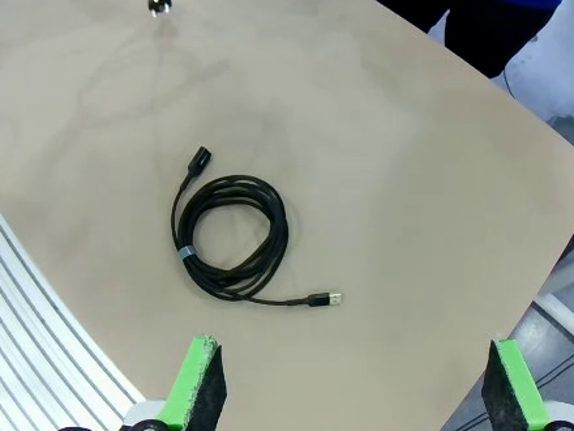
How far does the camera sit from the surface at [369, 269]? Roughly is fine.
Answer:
51 cm
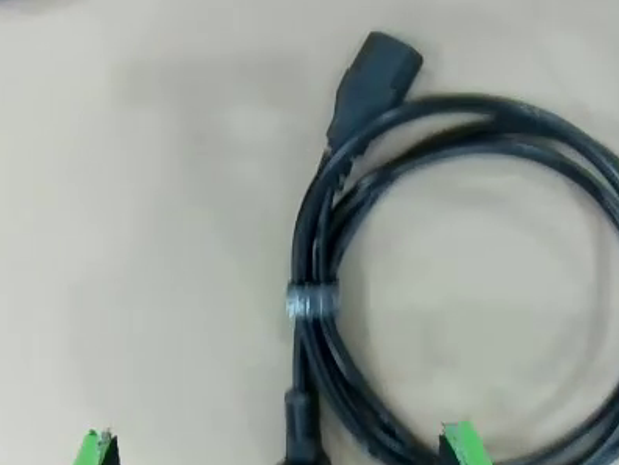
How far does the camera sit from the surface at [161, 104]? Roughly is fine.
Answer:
24 cm
